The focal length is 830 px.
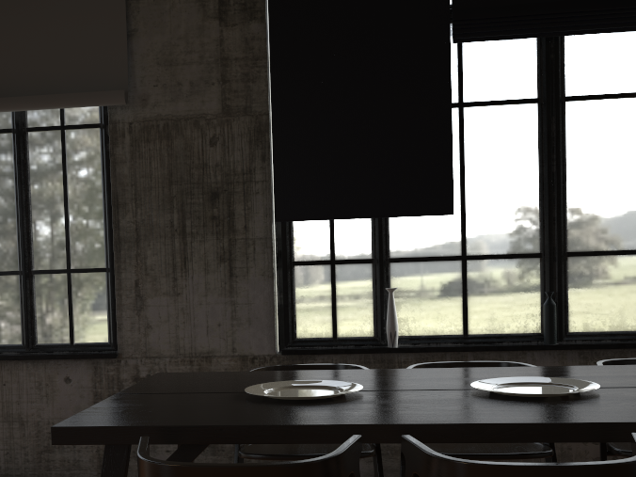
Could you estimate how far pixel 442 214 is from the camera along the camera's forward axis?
5.76 metres

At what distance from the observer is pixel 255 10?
5.85 metres

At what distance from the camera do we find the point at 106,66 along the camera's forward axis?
230 inches

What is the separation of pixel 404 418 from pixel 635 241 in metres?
3.34

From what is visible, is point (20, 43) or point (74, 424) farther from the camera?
point (20, 43)

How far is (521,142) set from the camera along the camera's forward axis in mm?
5824

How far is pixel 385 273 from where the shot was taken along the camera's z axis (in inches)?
229

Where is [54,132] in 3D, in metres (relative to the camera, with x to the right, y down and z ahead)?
(-1.91, -0.77, 6.01)

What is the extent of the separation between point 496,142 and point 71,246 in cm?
307

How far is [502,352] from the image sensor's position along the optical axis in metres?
5.68

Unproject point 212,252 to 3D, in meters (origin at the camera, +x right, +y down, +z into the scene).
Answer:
(-0.74, 0.10, 5.81)

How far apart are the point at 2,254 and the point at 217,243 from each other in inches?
64.4

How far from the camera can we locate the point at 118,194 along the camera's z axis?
5863 millimetres

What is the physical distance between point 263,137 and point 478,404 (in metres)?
3.03

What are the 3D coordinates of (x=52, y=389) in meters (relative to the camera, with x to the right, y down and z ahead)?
(-1.92, 1.09, 5.84)

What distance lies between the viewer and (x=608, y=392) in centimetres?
352

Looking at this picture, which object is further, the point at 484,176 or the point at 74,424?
the point at 484,176

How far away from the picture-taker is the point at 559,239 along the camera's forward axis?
575cm

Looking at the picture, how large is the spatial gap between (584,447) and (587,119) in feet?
7.19

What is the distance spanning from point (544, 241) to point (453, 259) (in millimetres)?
606
